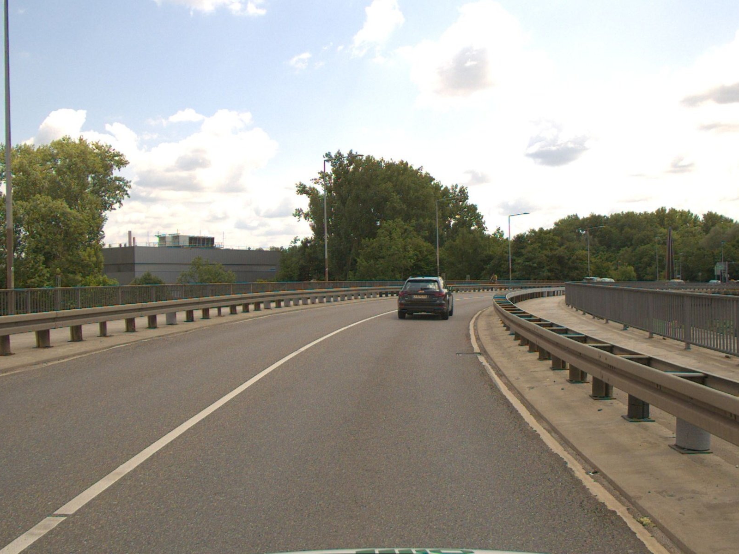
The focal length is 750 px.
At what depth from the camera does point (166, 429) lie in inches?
289

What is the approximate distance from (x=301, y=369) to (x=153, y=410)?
3.97 m

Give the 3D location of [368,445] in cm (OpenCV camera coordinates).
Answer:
(-1, 147, 684)

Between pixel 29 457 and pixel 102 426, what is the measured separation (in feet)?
4.01

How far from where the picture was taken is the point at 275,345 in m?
16.1

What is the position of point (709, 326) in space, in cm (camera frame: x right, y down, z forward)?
(576, 80, 1260)

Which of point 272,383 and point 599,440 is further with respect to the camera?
point 272,383

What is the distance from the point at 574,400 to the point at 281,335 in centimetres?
1083

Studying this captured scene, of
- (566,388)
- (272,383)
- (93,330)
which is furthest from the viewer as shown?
(93,330)

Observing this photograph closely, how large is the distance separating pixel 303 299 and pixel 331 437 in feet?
92.2

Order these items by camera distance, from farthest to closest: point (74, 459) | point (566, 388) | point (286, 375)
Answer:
point (286, 375) > point (566, 388) > point (74, 459)

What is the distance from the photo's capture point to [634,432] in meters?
6.98

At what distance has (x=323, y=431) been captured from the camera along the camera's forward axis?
24.2ft

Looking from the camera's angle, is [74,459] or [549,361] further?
[549,361]

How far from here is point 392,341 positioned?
17214 millimetres

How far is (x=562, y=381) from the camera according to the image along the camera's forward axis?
10137 millimetres

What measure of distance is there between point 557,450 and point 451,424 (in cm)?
148

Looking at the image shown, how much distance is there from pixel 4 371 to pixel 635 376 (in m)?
8.96

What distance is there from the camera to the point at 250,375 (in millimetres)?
11436

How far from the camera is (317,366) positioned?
41.1 feet

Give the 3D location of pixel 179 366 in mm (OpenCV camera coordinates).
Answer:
(-3105, 1401, 12246)

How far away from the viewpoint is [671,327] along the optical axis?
14.6 meters

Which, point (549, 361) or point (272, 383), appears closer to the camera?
point (272, 383)
